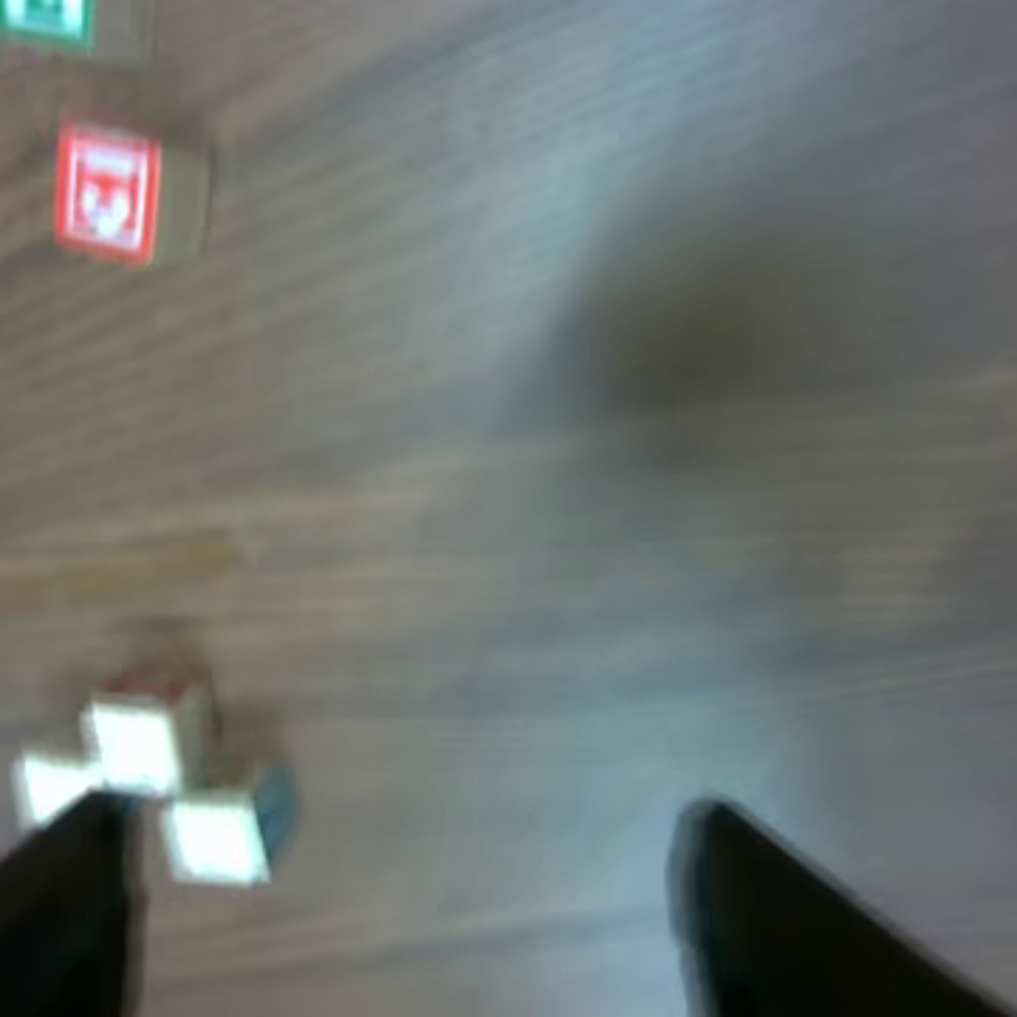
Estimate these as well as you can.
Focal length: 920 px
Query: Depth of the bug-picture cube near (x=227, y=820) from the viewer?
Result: roughly 303 millimeters
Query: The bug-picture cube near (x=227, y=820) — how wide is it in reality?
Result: roughly 46 millimeters
